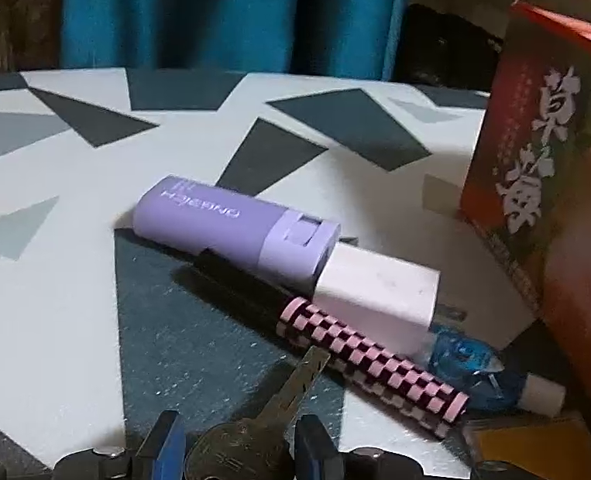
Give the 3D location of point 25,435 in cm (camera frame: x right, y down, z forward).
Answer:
(-9.0, 6.5, 17.2)

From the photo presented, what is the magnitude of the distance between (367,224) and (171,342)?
0.14 meters

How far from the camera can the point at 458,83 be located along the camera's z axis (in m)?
0.99

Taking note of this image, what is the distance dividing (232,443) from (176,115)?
1.020ft

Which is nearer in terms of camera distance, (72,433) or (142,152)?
(72,433)

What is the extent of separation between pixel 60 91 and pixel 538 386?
40.3cm

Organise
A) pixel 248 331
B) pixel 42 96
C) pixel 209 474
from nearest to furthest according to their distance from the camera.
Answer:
pixel 209 474, pixel 248 331, pixel 42 96

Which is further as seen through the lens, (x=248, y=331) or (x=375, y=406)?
(x=248, y=331)

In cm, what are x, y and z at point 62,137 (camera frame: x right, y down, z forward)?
(-15.3, -7.0, 35.9)

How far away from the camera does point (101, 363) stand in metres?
0.21

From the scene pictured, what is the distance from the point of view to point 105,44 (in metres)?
0.50

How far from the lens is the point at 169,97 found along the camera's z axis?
0.44 metres

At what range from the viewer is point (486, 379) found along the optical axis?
0.683 feet

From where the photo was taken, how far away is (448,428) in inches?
7.64

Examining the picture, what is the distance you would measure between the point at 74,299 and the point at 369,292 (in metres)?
0.12

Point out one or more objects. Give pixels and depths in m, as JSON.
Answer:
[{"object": "blue correction tape", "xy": [480, 371], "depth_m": 0.209}, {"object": "brass key", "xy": [248, 456], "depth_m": 0.142}, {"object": "purple power bank", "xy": [236, 224], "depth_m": 0.255}, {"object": "white plug", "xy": [376, 297], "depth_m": 0.226}, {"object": "pink-black checkered pen", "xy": [372, 367], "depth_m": 0.207}]

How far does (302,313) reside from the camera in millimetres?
228

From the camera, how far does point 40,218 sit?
0.912 feet
